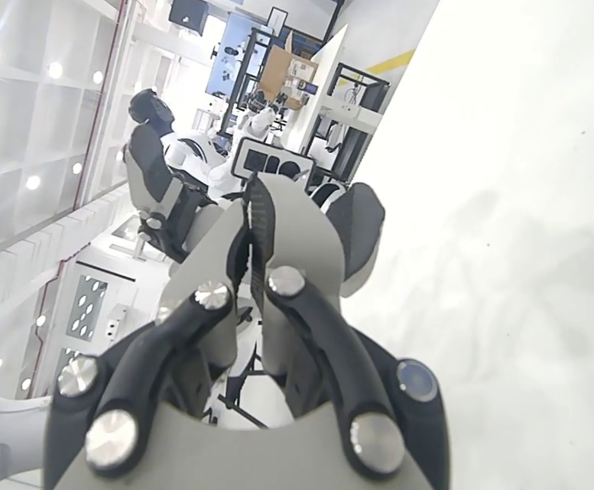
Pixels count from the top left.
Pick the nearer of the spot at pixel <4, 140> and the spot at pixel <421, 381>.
The spot at pixel <421, 381>
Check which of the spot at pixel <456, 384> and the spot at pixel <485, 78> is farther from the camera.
The spot at pixel <485, 78>
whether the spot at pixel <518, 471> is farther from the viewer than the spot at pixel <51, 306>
No
